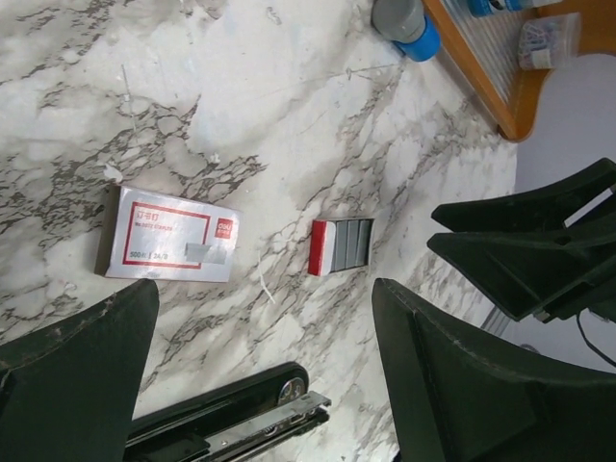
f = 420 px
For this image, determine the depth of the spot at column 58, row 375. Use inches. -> Close to 3.1 in.
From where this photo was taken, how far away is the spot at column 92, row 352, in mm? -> 94 mm, roughly.
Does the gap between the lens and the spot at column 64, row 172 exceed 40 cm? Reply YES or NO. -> NO
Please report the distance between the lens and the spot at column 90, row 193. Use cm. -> 16.7 cm.
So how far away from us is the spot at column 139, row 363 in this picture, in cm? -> 12.6 cm, roughly.
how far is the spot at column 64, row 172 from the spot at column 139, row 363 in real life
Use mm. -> Approximately 84 mm.
